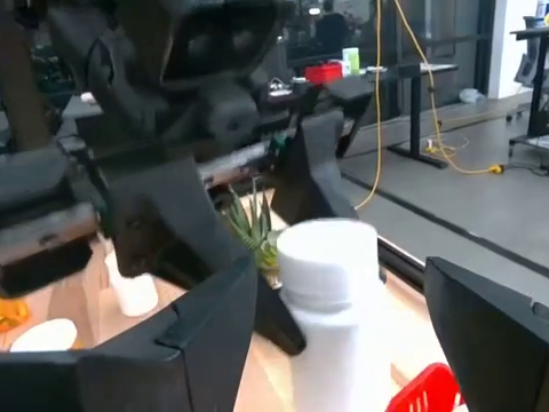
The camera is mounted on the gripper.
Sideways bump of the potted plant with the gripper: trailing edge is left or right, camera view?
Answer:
right
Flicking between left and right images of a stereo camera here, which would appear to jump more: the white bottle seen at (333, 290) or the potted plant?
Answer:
the white bottle
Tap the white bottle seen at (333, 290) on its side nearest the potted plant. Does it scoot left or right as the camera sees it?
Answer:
right
